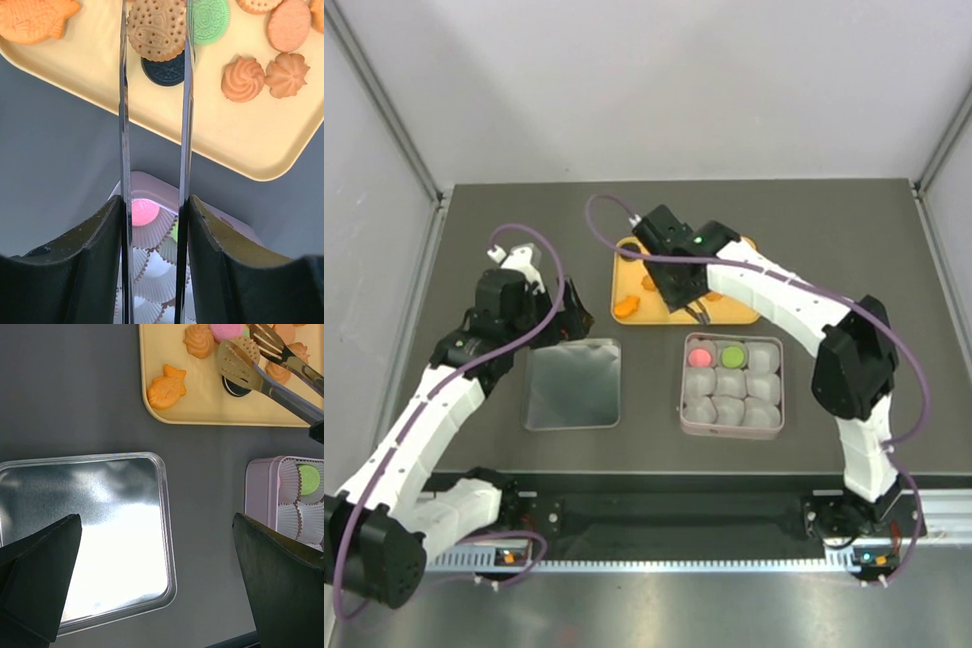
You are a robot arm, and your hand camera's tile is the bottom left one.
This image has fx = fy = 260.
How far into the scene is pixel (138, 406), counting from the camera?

30.8 cm

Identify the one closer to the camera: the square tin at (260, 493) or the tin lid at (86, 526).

the tin lid

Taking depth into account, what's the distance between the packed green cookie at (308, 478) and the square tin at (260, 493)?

8.8 cm

